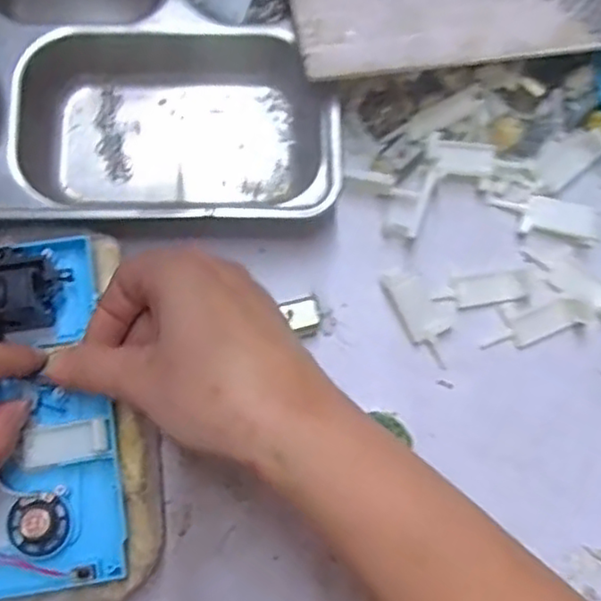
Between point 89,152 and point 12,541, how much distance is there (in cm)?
20.8

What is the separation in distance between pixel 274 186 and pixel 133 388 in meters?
0.161

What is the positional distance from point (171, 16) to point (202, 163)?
0.264 feet

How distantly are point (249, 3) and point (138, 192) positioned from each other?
0.122 m

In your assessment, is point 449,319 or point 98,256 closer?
point 98,256

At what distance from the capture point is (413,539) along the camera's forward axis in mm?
221

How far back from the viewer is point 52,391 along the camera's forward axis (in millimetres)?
307

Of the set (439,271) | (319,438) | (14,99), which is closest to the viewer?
(319,438)

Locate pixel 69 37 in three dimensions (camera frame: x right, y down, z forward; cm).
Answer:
(-12.4, -14.1, 34.9)

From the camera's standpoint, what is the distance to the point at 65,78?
1.176 feet

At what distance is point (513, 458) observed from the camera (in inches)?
14.35

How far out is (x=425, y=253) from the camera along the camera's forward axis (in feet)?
1.255

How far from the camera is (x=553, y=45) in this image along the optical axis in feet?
1.171

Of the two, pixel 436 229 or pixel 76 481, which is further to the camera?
pixel 436 229

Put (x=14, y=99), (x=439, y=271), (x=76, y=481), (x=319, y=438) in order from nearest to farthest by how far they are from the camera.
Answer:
(x=319, y=438) → (x=76, y=481) → (x=14, y=99) → (x=439, y=271)

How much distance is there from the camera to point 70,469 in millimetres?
301

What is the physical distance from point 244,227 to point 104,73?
4.82 inches

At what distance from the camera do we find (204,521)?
33.7cm

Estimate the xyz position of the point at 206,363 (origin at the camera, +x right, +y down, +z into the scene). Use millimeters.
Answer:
(-34, 23, 238)

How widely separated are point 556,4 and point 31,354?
12.55 inches

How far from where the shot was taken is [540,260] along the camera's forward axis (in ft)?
1.270

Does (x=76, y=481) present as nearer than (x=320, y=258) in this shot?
Yes

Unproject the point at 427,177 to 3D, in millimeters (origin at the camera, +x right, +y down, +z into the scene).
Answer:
(69, -68, 374)
